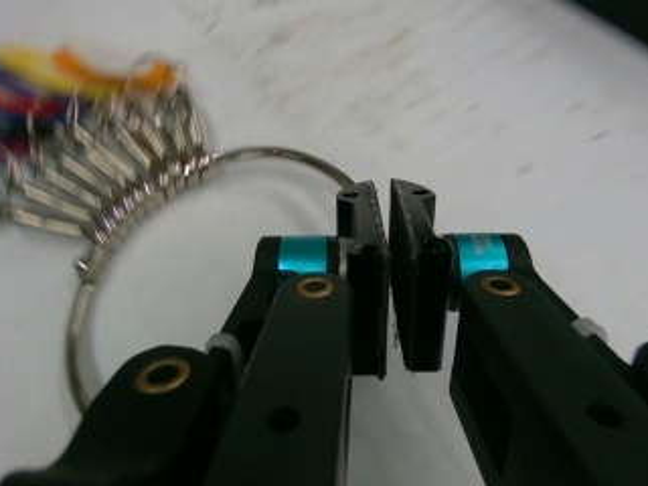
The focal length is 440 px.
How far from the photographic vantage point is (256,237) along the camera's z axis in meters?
0.13

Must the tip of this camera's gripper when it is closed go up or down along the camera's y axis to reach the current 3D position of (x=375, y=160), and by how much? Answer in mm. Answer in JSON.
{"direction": "up", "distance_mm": 34}

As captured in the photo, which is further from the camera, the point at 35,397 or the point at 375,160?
the point at 375,160

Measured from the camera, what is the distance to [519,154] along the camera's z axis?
0.14 metres

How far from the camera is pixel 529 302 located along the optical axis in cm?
6.6

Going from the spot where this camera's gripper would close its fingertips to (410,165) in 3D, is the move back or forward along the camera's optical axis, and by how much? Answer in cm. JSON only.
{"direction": "forward", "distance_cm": 3.3}

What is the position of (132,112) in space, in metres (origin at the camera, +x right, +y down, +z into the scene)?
(-0.063, -0.044, 0.149)

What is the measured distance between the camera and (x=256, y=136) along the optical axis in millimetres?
154

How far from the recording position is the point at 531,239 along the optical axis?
5.05 inches

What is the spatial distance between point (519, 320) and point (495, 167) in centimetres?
9.3

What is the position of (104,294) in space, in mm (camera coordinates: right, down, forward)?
(-61, 14, 125)

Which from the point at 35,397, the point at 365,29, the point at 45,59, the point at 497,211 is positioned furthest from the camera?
the point at 365,29

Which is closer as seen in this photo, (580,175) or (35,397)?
(35,397)

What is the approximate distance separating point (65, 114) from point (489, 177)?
13.9 cm

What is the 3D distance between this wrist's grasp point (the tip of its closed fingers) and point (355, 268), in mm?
30

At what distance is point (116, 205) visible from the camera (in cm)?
13.5

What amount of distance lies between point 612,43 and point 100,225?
204 mm

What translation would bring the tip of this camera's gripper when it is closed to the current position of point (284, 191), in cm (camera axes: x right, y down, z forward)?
(-2.7, -2.3, 2.9)

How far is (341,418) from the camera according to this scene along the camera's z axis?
0.158ft

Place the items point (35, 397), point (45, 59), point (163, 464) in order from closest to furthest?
point (163, 464), point (35, 397), point (45, 59)

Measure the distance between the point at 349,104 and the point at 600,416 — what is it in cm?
13.4

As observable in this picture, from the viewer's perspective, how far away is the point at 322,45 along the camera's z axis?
0.585 feet

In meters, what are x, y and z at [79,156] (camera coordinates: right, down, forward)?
(-0.074, -0.026, 0.138)

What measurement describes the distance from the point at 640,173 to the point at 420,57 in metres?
0.09

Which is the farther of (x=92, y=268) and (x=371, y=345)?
(x=92, y=268)

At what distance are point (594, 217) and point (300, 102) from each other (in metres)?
0.11

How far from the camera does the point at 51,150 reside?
0.456ft
